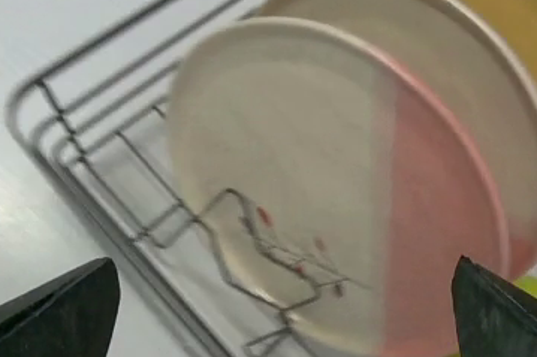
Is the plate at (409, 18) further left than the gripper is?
nope
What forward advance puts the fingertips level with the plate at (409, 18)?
~0.16 m
